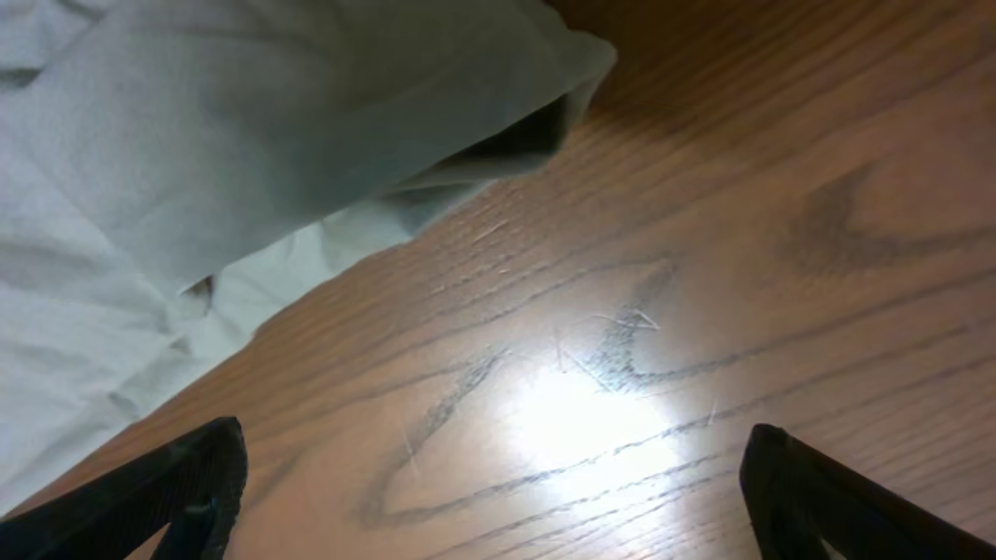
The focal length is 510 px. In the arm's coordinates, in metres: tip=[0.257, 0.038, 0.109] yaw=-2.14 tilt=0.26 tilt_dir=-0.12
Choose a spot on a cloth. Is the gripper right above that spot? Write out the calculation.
Cloth: at (246, 137)
Where the gripper would land: (529, 304)
Offset right in the picture ≈ -0.073 m
Offset up in the picture ≈ 0.064 m
Picture right, in the arm's axes = (cos(yaw), sin(yaw)) = (cos(-2.14), sin(-2.14)) = (-0.539, -0.842)
Picture up, in the arm's axes = (-sin(yaw), cos(yaw)) = (0.842, -0.539)
Move = offset right × picture right + offset up × picture up = -0.073 × (-0.539, -0.842) + 0.064 × (0.842, -0.539) = (0.093, 0.027) m
Target = tip + move = (0.257, 0.038) + (0.093, 0.027) = (0.350, 0.065) m
Distance to move = √(0.093² + 0.027²) = 0.097 m
Lined up (within 0.02 m)? 0.097 ≥ 0.02, so no
